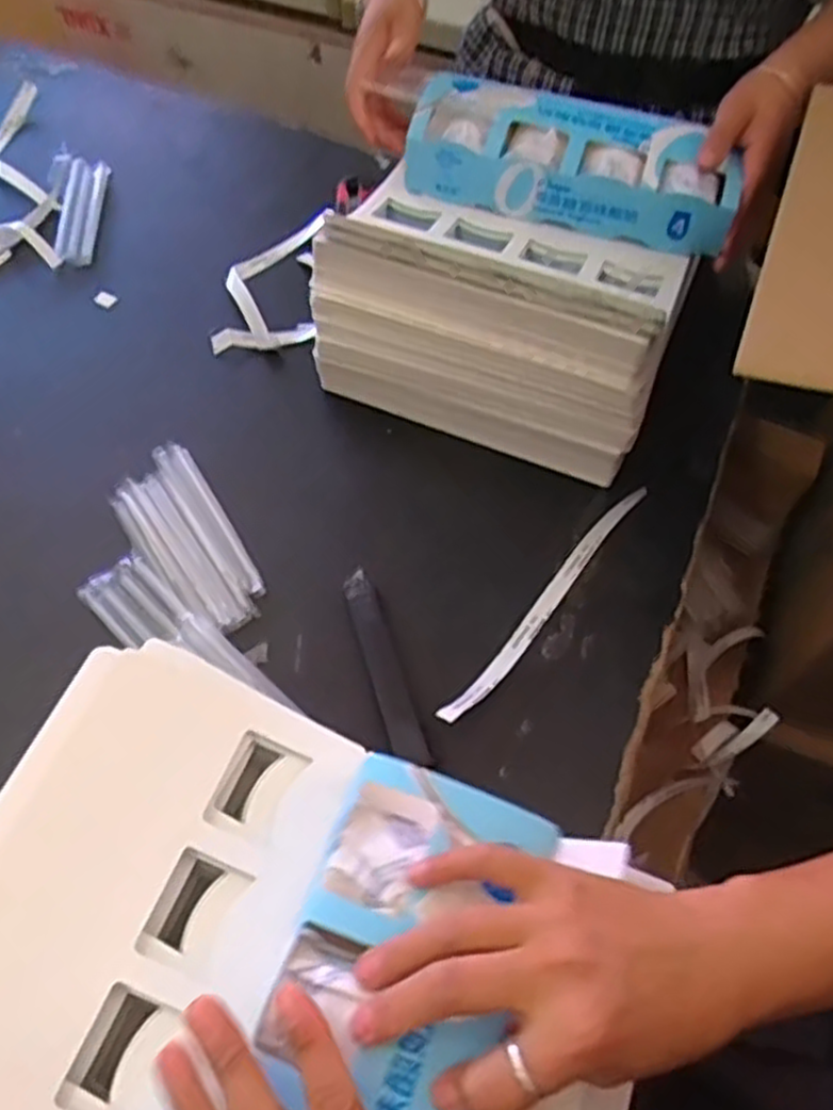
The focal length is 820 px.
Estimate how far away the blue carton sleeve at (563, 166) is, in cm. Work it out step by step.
Endpoints: (410, 125), (740, 200)
True size ≈ 28.6 cm
Size in the image = √((740 - 410)² + (200 - 125)²) = 338 px
Distance = focal length · true size / size in the image = 820 · 28.6 / 338 = 69.4 cm
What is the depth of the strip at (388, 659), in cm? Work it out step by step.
Endpoints: (351, 575), (414, 763)
True size ≈ 14.2 cm
Size in the image = √((414 - 351)² + (763 - 575)²) = 198 px
Distance = focal length · true size / size in the image = 820 · 14.2 / 198 = 58.8 cm
